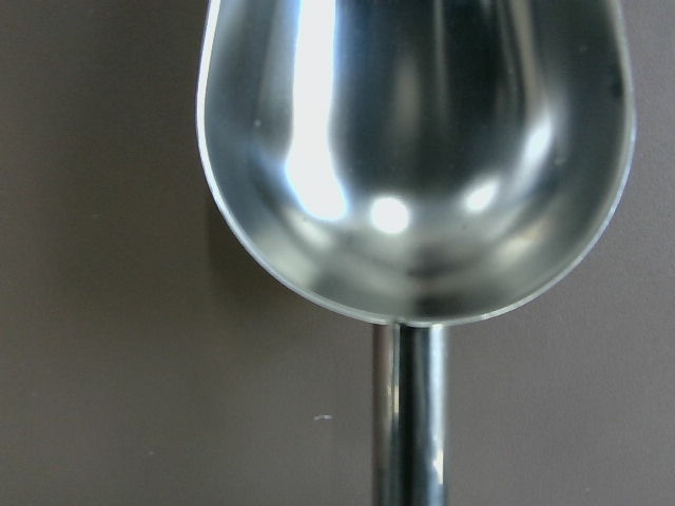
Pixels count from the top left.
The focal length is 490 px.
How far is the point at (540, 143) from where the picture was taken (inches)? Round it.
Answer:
About 5 inches
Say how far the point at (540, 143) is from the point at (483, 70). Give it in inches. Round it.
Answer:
About 1 inch
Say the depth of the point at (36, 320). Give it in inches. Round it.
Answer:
About 6 inches
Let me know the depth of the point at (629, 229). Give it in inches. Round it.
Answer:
About 6 inches
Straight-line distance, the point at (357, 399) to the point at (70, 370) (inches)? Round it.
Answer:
About 4 inches
